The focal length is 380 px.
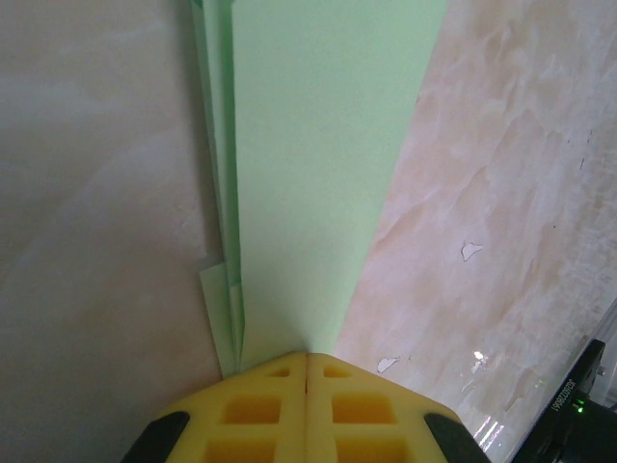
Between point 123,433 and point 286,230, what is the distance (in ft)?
0.157

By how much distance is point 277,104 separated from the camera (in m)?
0.069

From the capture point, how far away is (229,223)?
0.069 metres

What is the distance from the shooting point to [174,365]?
0.071 metres

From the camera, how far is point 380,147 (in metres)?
0.091

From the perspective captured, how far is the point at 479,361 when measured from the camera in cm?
18.0

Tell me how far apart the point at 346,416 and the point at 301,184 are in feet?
0.152

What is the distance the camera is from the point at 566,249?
0.226 m

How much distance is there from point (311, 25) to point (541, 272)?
19.7 centimetres

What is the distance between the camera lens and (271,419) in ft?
0.238

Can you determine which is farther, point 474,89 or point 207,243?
point 474,89

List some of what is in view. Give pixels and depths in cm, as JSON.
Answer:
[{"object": "light-green paper sheet", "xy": [318, 174], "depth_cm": 8.0}]

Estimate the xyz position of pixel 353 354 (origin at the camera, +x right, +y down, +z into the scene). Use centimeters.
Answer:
(1.5, 3.4, 10.8)

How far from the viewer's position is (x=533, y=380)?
266 mm

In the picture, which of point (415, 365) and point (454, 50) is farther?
point (415, 365)

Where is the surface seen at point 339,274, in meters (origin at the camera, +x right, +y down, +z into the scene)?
(0.009, 0.010, 0.094)

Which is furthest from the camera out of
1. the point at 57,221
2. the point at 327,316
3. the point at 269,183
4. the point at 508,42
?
the point at 508,42

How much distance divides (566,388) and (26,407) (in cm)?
41.9
